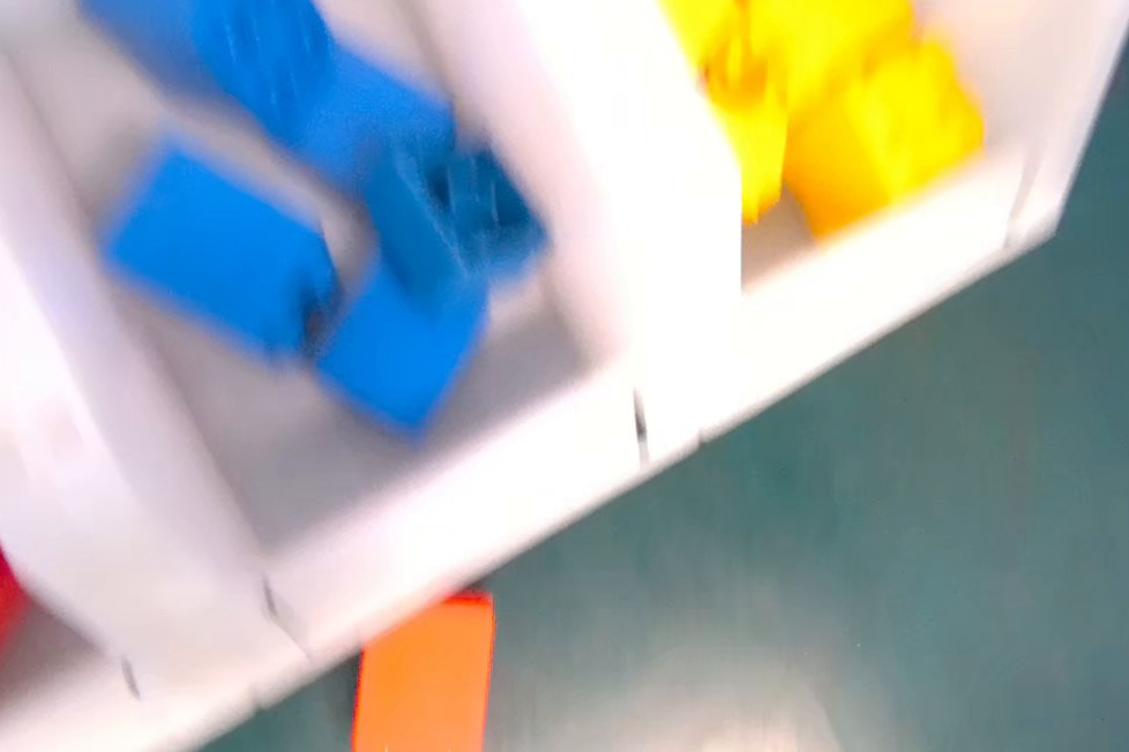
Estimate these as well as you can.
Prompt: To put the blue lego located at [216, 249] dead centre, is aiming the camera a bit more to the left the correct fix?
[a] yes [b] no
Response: a

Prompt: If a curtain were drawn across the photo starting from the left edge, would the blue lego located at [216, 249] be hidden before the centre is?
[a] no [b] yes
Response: b

